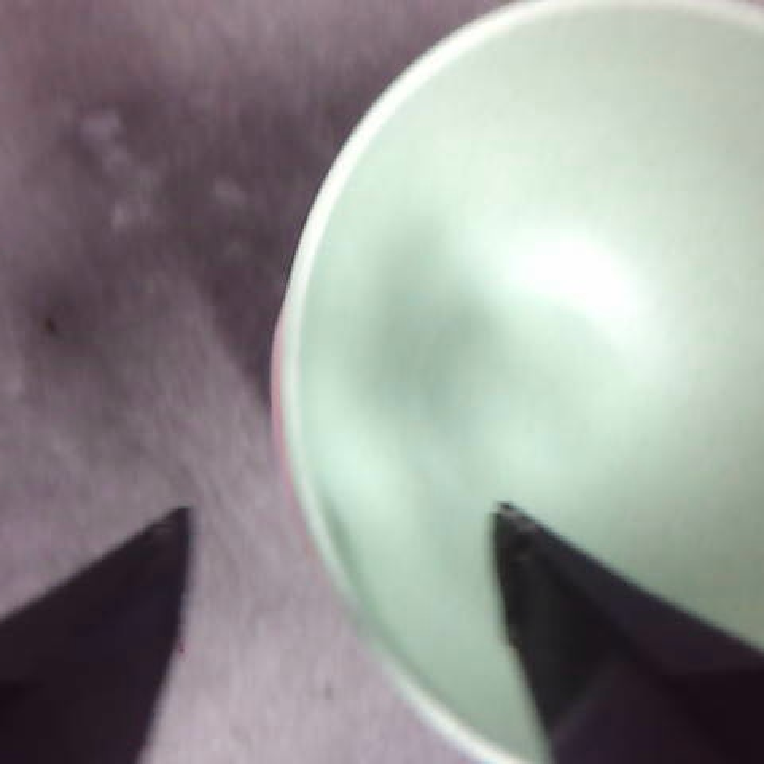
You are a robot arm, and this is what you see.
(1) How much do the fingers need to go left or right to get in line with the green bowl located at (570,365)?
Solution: 7.3 cm right
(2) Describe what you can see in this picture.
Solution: An empty pale green bowl with a pinkish outside sits on a greyish-purple surface, with two dark gripper fingers reaching in from the bottom, one on each side of the bowl's left rim.
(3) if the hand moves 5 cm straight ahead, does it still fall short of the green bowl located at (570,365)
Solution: yes
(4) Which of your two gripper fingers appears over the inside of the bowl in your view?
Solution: The right finger
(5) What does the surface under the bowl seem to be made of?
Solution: Fabric or a felt-like material
